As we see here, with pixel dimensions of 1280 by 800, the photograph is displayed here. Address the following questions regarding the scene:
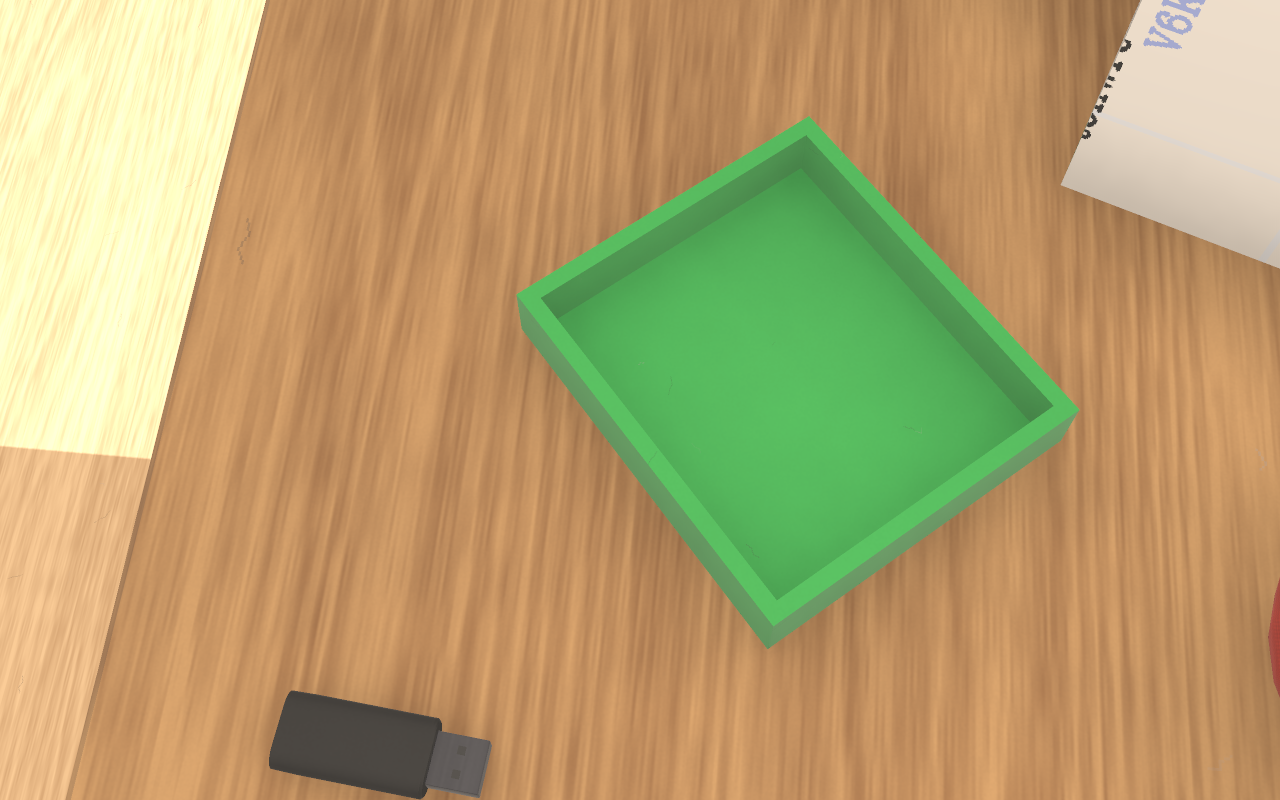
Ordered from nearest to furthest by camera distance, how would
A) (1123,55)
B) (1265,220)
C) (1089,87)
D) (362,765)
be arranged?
(362,765) < (1123,55) < (1265,220) < (1089,87)

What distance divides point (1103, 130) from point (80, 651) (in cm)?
87.4

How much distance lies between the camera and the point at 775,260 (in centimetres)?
39.3

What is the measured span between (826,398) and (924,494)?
3.4 cm

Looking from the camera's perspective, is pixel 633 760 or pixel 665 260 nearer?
pixel 633 760

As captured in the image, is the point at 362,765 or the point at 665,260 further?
the point at 665,260

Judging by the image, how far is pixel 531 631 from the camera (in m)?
0.355

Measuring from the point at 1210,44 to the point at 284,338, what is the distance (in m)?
0.231

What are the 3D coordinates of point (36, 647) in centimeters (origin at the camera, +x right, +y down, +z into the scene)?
(-41.6, 17.1, 105.7)

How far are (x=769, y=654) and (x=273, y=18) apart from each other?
0.744 ft

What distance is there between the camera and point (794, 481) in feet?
1.204

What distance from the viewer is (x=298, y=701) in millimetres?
339

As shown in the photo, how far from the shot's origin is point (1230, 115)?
14.02 inches

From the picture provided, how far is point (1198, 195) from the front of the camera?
0.384m

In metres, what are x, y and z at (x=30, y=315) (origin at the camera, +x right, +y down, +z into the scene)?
(-0.465, -0.064, 1.168)

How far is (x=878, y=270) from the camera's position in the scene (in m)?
0.392

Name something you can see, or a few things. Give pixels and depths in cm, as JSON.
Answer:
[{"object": "tray", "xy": [792, 376], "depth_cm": 37.9}]

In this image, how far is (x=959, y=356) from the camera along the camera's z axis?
0.381m
